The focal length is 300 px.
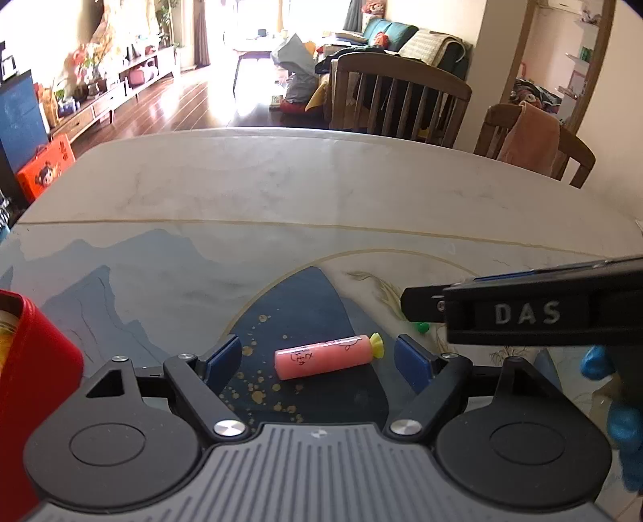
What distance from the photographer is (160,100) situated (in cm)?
249.3

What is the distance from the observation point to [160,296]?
0.602 feet

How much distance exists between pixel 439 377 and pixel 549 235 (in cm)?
30.0

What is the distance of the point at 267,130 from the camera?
0.346m

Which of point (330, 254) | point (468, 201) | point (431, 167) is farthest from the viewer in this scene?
point (431, 167)

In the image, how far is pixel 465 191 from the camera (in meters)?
0.298

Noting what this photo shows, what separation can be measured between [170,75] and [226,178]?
14.126 feet

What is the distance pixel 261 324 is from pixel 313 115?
2.329m

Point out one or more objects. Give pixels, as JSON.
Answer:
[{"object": "red box", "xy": [31, 373]}, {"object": "green peg", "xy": [422, 327]}]

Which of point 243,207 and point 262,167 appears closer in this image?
point 243,207

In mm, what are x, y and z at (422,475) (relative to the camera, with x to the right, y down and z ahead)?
(18, 36, 41)

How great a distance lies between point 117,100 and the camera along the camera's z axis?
204.4 centimetres

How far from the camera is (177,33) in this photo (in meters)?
2.826

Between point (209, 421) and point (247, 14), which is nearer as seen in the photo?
point (209, 421)

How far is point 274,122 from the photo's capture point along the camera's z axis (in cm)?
212.6

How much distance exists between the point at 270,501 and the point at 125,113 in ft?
11.126

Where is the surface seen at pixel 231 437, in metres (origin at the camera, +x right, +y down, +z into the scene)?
(-0.018, 0.035, 0.054)

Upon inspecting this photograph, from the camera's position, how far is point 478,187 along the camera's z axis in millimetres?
308
